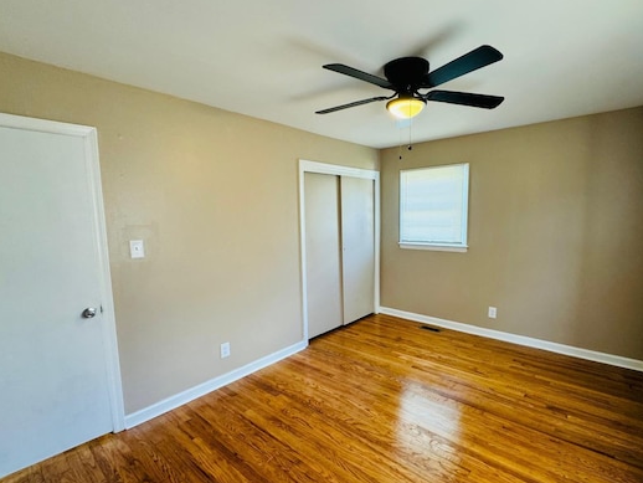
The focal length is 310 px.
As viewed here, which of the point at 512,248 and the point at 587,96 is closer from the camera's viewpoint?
the point at 587,96

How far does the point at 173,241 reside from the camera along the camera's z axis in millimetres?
2536

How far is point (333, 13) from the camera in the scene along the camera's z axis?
4.81 ft

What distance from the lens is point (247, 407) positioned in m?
2.48

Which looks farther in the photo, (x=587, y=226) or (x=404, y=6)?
(x=587, y=226)

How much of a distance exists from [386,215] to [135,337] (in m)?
3.30

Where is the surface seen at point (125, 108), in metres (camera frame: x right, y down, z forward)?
(-1.32, -0.90, 2.30)

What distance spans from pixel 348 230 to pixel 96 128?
8.83 ft

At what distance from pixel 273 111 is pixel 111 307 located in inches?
77.8

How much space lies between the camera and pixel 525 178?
3164mm

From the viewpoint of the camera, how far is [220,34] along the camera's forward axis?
5.48 ft

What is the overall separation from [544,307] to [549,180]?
134 cm

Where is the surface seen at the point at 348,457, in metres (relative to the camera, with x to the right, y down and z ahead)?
(0.18, 1.35, 1.88)

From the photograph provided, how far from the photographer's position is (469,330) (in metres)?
3.65

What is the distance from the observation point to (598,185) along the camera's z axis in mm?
2732

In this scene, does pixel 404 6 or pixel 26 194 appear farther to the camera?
pixel 26 194

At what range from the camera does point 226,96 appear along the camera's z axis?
8.19 ft

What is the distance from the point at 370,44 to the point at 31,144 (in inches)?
79.6

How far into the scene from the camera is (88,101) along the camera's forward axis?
217 centimetres

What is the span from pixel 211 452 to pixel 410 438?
4.27ft

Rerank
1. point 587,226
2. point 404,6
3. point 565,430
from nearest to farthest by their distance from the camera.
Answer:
1. point 404,6
2. point 565,430
3. point 587,226

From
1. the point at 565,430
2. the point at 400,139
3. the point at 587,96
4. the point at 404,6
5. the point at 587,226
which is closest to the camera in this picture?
the point at 404,6

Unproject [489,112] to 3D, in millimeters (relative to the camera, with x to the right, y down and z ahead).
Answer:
(1541, -1166, 2714)
